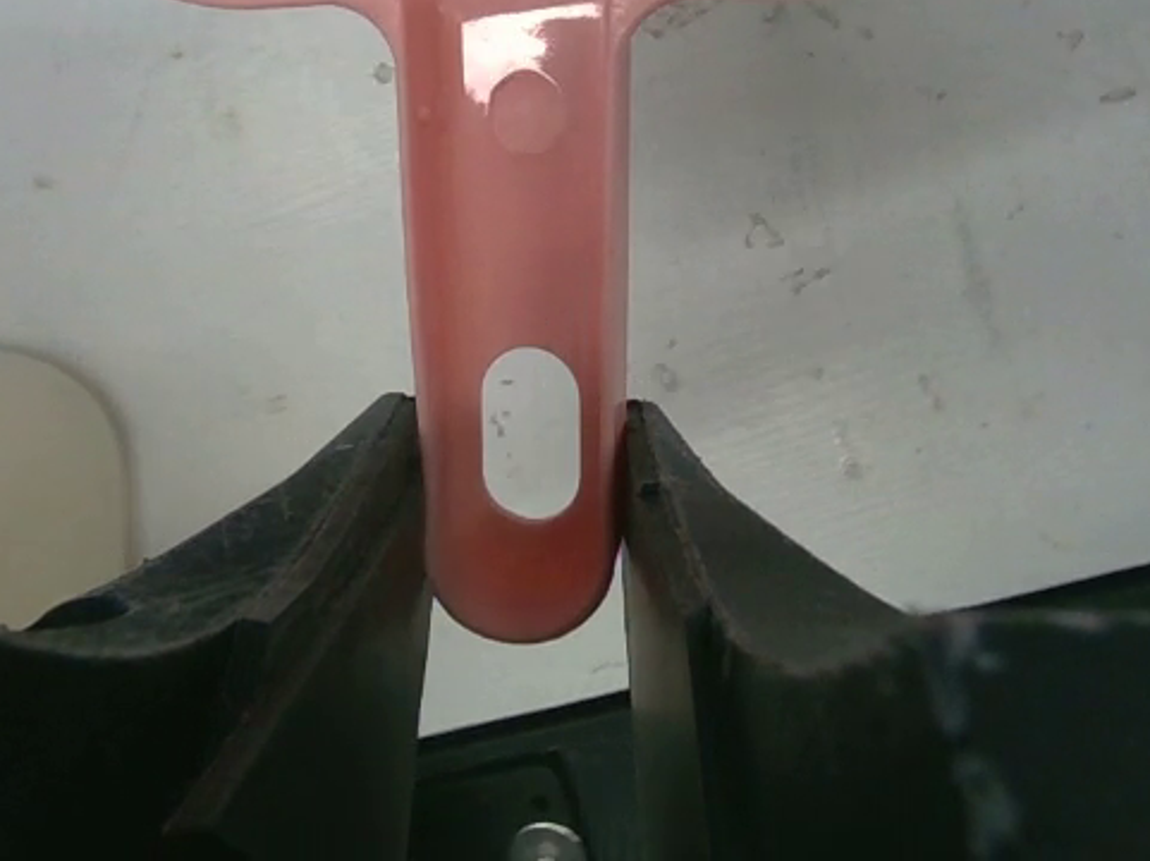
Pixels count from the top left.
Q1. Compared to 1.5 inches, is the dustpan handle wider?
A1. No

Q2. Tell me the actual length of the dustpan handle. Report lengths in inches. Round it.
A2. ~3 inches

